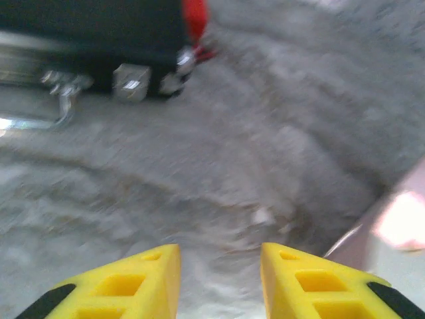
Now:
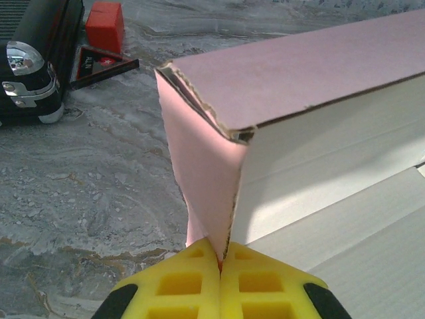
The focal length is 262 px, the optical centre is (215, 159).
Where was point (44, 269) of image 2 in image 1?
[192, 209]
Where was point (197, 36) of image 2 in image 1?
[254, 34]
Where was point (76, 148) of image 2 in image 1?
[188, 126]
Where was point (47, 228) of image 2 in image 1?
[186, 184]
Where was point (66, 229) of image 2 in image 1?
[198, 186]
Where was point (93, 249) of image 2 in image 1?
[216, 200]
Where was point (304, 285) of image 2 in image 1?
on the gripper
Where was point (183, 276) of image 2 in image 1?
moved
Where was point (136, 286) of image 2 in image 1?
on the gripper
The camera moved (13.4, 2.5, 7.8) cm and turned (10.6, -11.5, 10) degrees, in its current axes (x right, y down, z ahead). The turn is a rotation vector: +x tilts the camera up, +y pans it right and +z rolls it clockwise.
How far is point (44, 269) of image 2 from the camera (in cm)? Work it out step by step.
Match in image 1: (192, 209)
Lens distortion: small
Without the rotation = (192, 209) rotated by (-10.6, 11.5, -10) degrees = (259, 261)
Shift in x = 259 − 44 = 215 px
Pixels from centre = 259 − 215 = 44 px
Depth = (focal length × move right − pixels from centre × move ahead) ÷ shift = (262 × 13.4 − 44 × 7.8) ÷ 215 = (3510.8 − 343.2) ÷ 215 = 3167.6 ÷ 215 = 14.7 cm
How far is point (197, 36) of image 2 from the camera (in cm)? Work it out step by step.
Match in image 1: (254, 34)
Lens distortion: small
Without the rotation = (254, 34) rotated by (-10.6, 11.5, -10) degrees = (287, 76)
Shift in x = 287 − 197 = 90 px
Pixels from centre = 287 − 215 = 72 px
Depth = (focal length × move right − pixels from centre × move ahead) ÷ shift = (262 × 13.4 − 72 × 7.8) ÷ 90 = (3510.8 − 561.6) ÷ 90 = 2949.2 ÷ 90 = 32.8 cm
